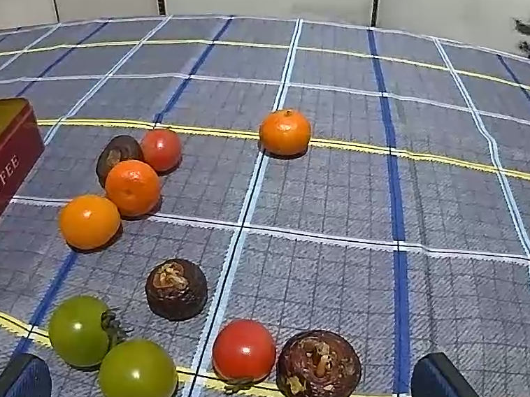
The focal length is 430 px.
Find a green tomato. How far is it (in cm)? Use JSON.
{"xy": [138, 380], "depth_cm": 17.9}
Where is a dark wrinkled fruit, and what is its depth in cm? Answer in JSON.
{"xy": [173, 286], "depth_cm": 22.7}
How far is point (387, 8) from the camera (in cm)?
80.9
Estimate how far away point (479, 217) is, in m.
0.283
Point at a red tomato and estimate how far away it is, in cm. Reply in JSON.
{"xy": [243, 351], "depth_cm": 19.3}
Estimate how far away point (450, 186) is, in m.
0.307
